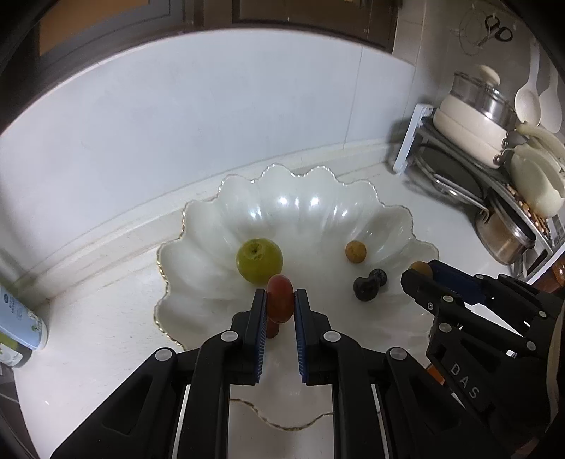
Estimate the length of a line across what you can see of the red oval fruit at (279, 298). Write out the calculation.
Actual size ≈ 2.9 cm
Edges: (279, 274), (280, 323)
Size in the image = √((280 - 279)² + (323 - 274)²) = 49 px
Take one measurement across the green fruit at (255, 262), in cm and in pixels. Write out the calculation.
Actual size ≈ 4.6 cm
Edges: (241, 274), (277, 245)
Size in the image = √((277 - 241)² + (274 - 245)²) = 46 px
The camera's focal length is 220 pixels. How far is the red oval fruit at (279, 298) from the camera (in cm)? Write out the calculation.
Depth = focal length × actual size / size in the image = 220 × 2.9 / 49 = 13.0 cm
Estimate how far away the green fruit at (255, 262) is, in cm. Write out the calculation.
Depth = focal length × actual size / size in the image = 220 × 4.6 / 46 = 22.0 cm
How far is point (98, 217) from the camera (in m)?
0.204
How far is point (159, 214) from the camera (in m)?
0.252
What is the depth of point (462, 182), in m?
0.359
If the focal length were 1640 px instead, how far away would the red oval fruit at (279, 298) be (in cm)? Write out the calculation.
Depth = focal length × actual size / size in the image = 1640 × 2.9 / 49 = 97.1 cm
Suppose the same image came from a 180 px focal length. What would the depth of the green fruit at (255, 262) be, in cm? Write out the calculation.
Depth = focal length × actual size / size in the image = 180 × 4.6 / 46 = 18.0 cm
